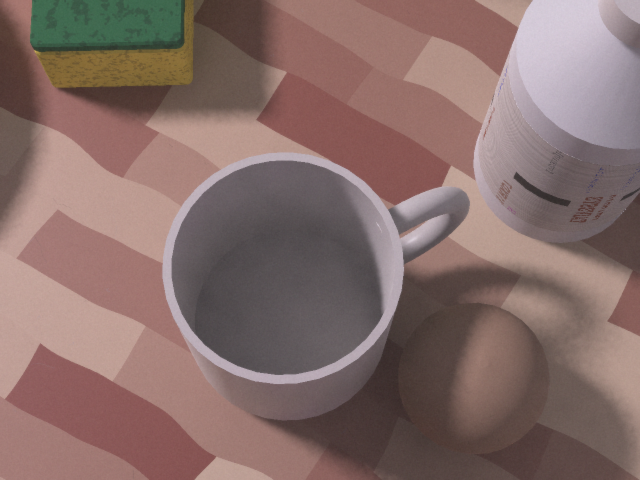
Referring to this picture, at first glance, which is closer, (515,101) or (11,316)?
(515,101)

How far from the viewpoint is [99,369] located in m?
0.441

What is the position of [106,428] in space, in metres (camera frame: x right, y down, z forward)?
(-0.085, 0.075, 0.434)

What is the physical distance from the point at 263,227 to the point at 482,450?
126mm

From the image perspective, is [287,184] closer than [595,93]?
No

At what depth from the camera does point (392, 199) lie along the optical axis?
1.524ft

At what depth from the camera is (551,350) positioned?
17.53 inches

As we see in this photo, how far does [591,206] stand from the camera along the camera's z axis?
0.415m

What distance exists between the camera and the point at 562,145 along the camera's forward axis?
1.221 ft

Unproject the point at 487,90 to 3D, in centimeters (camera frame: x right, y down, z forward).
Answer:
(7.4, -6.6, 48.0)

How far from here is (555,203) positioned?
0.417 metres

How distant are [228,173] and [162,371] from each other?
10.3cm

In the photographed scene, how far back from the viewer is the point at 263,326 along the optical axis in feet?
1.454

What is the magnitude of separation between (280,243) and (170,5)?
0.107 meters

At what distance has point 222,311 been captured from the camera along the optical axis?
44.5 cm

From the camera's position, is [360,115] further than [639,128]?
Yes

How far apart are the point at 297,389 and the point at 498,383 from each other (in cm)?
7.2
